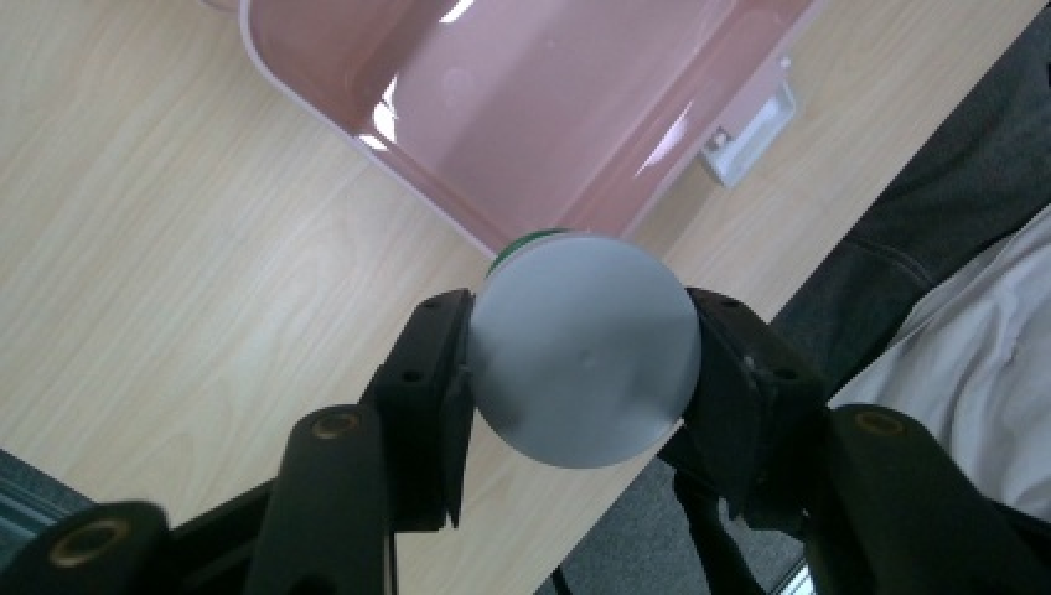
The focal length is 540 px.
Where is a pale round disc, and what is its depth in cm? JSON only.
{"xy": [586, 328], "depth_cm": 8.6}
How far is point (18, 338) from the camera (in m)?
0.311
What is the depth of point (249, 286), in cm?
31.9
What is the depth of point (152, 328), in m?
0.318
